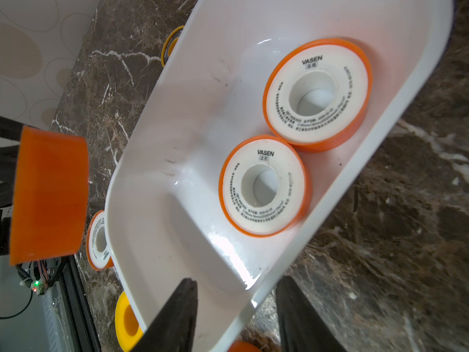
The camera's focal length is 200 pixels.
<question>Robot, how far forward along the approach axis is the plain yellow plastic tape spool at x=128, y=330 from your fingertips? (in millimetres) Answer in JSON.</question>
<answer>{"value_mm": 55}</answer>
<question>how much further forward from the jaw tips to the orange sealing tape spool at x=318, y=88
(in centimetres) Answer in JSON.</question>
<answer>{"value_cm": 9.9}</answer>
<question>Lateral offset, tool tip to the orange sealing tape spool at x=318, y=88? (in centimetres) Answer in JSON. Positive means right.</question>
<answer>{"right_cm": 6.1}</answer>
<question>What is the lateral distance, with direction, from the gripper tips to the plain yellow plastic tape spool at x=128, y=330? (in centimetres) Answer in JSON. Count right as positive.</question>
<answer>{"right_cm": -11.5}</answer>
